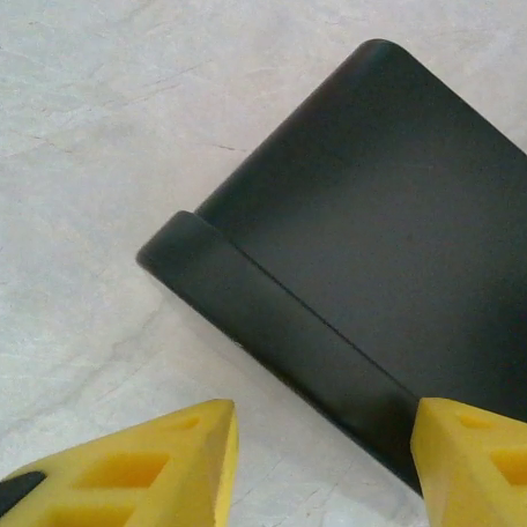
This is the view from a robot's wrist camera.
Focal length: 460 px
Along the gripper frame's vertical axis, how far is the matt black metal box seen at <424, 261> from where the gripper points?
Up by 2.5 centimetres
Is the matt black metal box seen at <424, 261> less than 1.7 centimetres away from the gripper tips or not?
No
